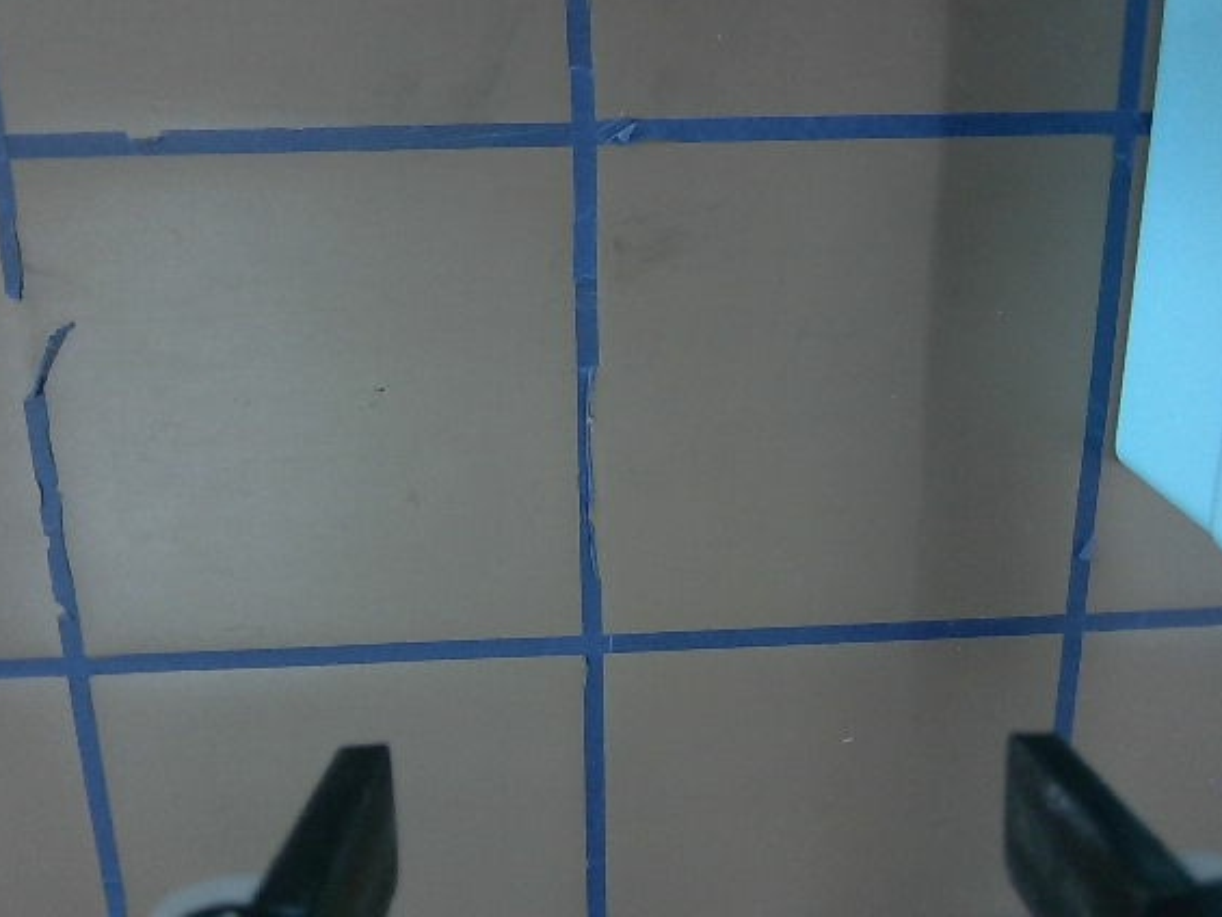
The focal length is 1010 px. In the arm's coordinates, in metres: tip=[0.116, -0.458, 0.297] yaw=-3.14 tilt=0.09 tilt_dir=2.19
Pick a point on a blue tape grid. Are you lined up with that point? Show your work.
Blue tape grid: pixel (587, 133)
Going straight down, the gripper lands at: (612, 405)
Gap right in the picture ≈ -0.008 m
Gap up in the picture ≈ 0.120 m
Picture right, in the arm's axes = (cos(yaw), sin(yaw)) = (cos(-3.14), sin(-3.14)) = (-1.000, -0.002)
Picture up, in the arm's axes = (-sin(yaw), cos(yaw)) = (0.002, -1.000)
Move = gap right × picture right + gap up × picture up = -0.008 × (-1.000, -0.002) + 0.120 × (0.002, -1.000) = (0.008, -0.120) m
Goal = tip + move = (0.116, -0.458) + (0.008, -0.120) = (0.124, -0.578) m
Distance to move = √(0.008² + (-0.120)²) = 0.120 m
Lined up (within 0.02 m)? 0.120 ≥ 0.02, so no
